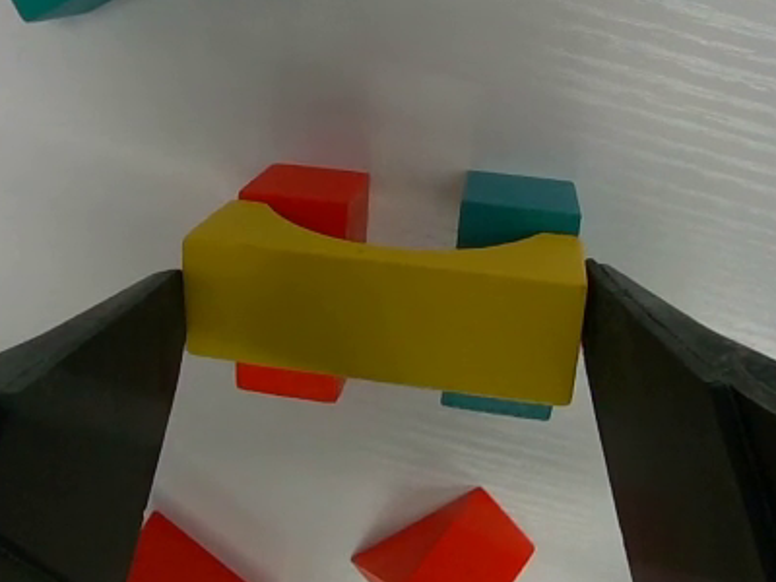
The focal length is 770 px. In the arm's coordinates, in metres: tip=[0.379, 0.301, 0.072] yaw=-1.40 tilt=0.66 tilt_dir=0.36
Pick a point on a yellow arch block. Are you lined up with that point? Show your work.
Yellow arch block: pixel (472, 321)
Spot straight below the gripper: (382, 285)
Offset right in the picture ≈ 0.018 m
Offset up in the picture ≈ -0.003 m
Picture right, in the arm's axes = (cos(yaw), sin(yaw)) = (cos(-1.40), sin(-1.40)) = (0.170, -0.985)
Picture up, in the arm's axes = (-sin(yaw), cos(yaw)) = (0.985, 0.170)
Move = offset right × picture right + offset up × picture up = 0.018 × (0.170, -0.985) + (-0.003) × (0.985, 0.170) = (0.000, -0.018) m
Target = tip + move = (0.379, 0.301) + (0.000, -0.018) = (0.379, 0.283) m
Length of the move = √(0.000² + (-0.018)²) = 0.018 m
Lined up (within 0.02 m)? 0.018 < 0.02, so yes
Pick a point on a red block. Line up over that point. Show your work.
Red block: pixel (447, 569)
Spot straight below the gripper: (382, 285)
Offset right in the picture ≈ 0.010 m
Offset up in the picture ≈ -0.091 m
Picture right, in the arm's axes = (cos(yaw), sin(yaw)) = (cos(-1.40), sin(-1.40)) = (0.170, -0.985)
Picture up, in the arm's axes = (-sin(yaw), cos(yaw)) = (0.985, 0.170)
Move = offset right × picture right + offset up × picture up = 0.010 × (0.170, -0.985) + (-0.091) × (0.985, 0.170) = (-0.088, -0.025) m
Target = tip + move = (0.379, 0.301) + (-0.088, -0.025) = (0.291, 0.276) m
Length of the move = √((-0.088)² + (-0.025)²) = 0.091 m
Lined up to begin with (within 0.02 m)? 0.091 ≥ 0.02, so no
